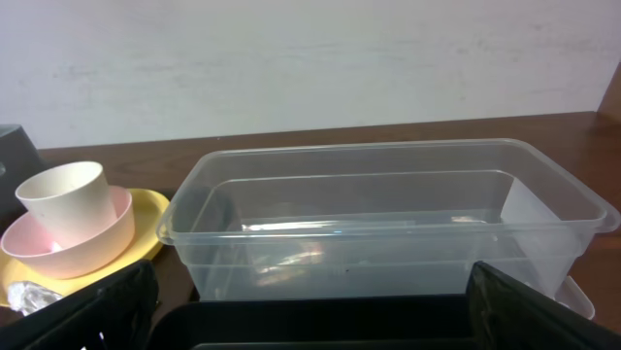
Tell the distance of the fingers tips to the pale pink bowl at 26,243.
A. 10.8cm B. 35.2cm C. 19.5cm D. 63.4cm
B
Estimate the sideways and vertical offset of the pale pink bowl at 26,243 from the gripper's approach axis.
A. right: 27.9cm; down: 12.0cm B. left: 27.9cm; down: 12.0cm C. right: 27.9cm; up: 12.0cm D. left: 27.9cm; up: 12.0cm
B
